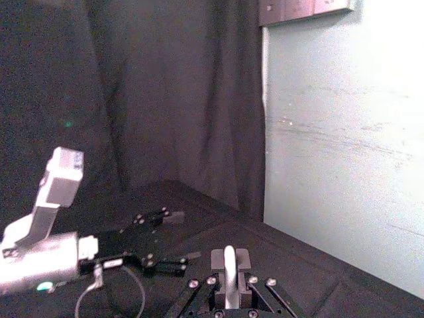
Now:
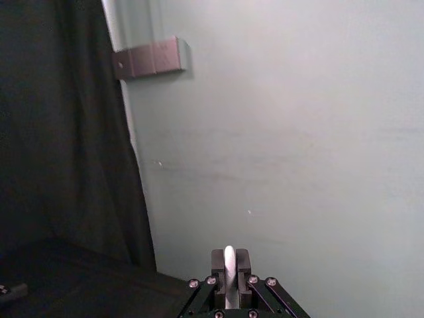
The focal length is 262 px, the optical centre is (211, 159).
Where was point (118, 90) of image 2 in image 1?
[259, 37]
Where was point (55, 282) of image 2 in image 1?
[185, 219]
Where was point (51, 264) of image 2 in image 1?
[179, 202]
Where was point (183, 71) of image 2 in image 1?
[350, 12]
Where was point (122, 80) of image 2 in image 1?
[265, 27]
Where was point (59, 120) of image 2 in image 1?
[199, 64]
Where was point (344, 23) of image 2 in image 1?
out of view
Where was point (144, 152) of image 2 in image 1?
[274, 109]
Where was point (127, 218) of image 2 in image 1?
[244, 175]
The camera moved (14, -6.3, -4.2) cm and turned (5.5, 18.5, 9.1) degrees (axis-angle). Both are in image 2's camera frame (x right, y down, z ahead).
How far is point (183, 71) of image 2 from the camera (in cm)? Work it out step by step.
In image 1: (350, 12)
Lens distortion: small
Without the rotation = (350, 12) rotated by (-5.5, -18.5, -9.1) degrees = (232, 44)
Disparity in x = 232 - 183 = 49 px
Pixels from centre = 232 - 211 = 21 px
Depth = (focal length × move right - pixels from centre × move ahead) / disparity = (262 × 14 - 21 × (-4.2)) / 49 = (3668 - (-88.2)) / 49 = 3756.2 / 49 = 76.7 cm
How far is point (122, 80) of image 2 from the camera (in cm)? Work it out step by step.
In image 1: (265, 27)
Lens distortion: small
Without the rotation = (265, 27) rotated by (-5.5, -18.5, -9.1) degrees = (161, 57)
Disparity in x = 161 - 122 = 39 px
Pixels from centre = 161 - 211 = -50 px
Depth = (focal length × move right - pixels from centre × move ahead) / disparity = (262 × 14 - (-50) × (-4.2)) / 39 = (3668 - 210) / 39 = 3458 / 39 = 88.7 cm
